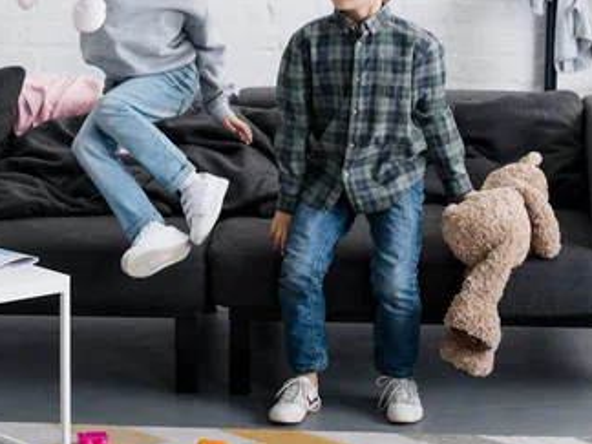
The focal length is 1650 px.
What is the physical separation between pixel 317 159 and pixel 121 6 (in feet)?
1.92

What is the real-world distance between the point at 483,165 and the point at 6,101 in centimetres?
124

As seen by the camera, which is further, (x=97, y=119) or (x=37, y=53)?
(x=37, y=53)

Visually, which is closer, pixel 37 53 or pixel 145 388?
pixel 145 388

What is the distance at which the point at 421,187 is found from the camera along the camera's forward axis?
12.3 feet

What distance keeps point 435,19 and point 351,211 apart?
173 cm

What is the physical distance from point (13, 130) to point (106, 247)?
0.68 m

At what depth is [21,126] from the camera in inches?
171

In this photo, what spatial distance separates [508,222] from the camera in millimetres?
3598

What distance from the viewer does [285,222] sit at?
3725mm

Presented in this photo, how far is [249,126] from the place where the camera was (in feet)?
13.8

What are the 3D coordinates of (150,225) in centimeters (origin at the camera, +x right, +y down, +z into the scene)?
(-33, 1, 372)

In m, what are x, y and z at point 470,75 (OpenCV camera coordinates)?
(0.56, -0.47, 5.33)

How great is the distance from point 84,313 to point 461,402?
89 centimetres

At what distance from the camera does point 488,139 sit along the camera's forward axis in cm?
425

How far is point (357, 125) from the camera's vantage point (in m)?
3.65

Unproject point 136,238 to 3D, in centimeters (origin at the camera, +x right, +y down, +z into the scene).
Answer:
(-36, 4, 371)

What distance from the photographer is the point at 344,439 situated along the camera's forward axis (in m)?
3.50

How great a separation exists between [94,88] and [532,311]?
1.39 metres

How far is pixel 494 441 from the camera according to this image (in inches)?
138

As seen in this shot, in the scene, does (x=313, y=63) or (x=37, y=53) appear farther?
(x=37, y=53)
